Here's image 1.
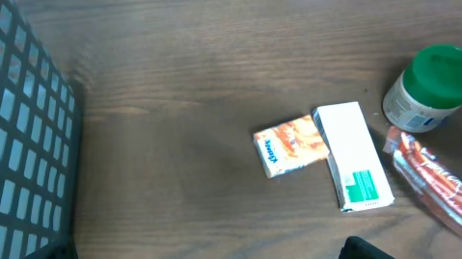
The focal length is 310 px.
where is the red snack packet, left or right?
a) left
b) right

b

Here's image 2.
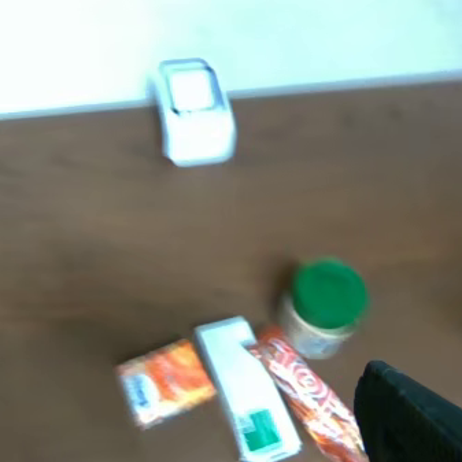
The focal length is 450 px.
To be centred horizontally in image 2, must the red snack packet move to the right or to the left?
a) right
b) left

b

